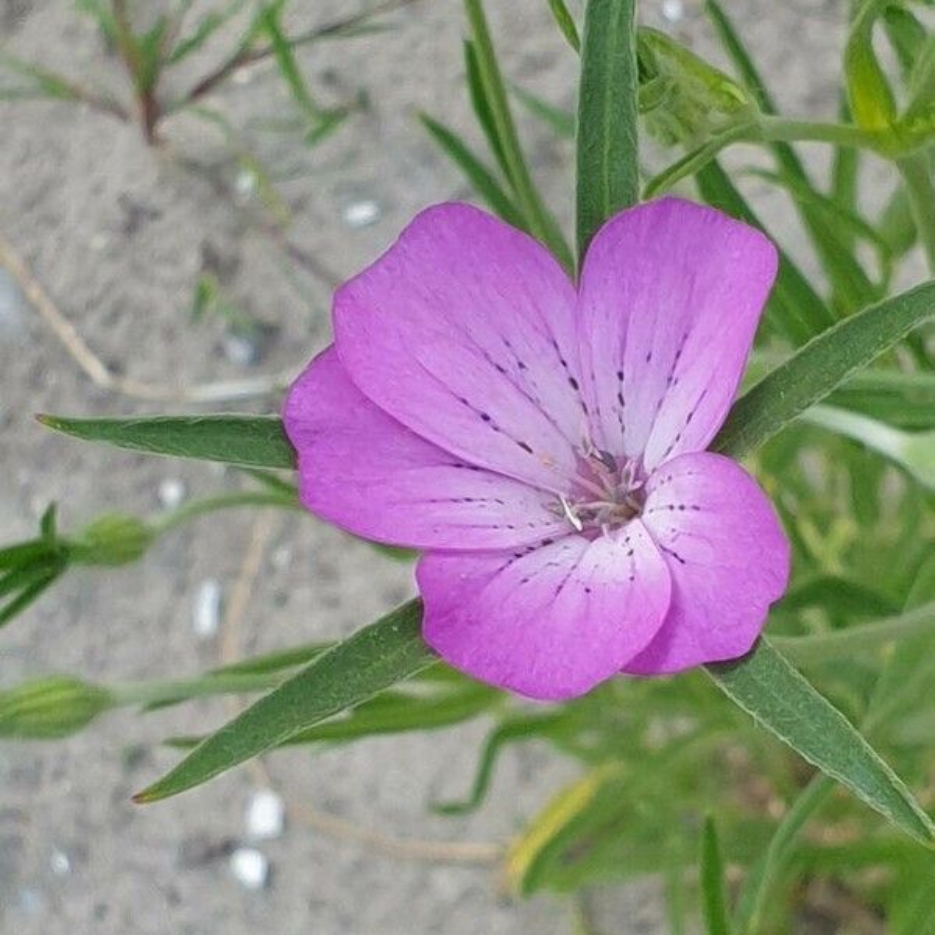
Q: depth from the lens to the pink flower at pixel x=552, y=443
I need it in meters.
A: The pink flower at pixel x=552, y=443 sits about 0.18m away.
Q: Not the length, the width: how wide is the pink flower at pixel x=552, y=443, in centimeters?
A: I'd say 4cm.
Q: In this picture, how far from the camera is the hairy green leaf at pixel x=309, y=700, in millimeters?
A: 158mm.
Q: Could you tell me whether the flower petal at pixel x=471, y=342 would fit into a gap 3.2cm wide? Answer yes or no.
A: Yes
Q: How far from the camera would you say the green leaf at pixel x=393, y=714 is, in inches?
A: I'd estimate 9in.
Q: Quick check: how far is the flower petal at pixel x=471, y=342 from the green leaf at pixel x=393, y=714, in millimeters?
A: Around 60mm, point to point.
